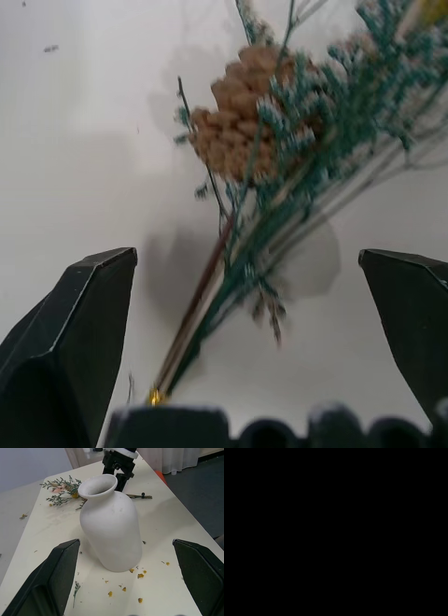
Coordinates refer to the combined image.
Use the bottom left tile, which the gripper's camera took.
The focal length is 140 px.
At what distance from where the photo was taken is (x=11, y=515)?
1.462ft

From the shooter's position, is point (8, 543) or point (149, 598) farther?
point (8, 543)

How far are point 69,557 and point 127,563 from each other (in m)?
0.141

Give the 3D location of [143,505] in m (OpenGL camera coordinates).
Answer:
(0.072, 0.062, -0.331)

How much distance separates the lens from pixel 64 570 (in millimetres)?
73

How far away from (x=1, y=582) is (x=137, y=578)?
0.844 ft

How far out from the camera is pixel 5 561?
305 millimetres

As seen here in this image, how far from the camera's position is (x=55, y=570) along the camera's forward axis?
64mm

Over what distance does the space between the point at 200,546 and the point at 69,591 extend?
3.05 inches

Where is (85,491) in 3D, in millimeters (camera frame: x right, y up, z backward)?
(-31, 47, -168)

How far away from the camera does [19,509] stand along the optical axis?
458 millimetres

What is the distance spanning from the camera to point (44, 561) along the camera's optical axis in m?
0.069

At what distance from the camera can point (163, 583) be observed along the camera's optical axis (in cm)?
19.9

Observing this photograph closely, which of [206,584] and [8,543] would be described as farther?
[8,543]

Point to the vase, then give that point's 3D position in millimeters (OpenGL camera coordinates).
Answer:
(110,522), at (-2, 10, -160)

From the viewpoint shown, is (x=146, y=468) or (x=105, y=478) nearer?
(x=105, y=478)

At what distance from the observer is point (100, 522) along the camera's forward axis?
160mm

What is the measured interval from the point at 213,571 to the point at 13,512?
53.9cm
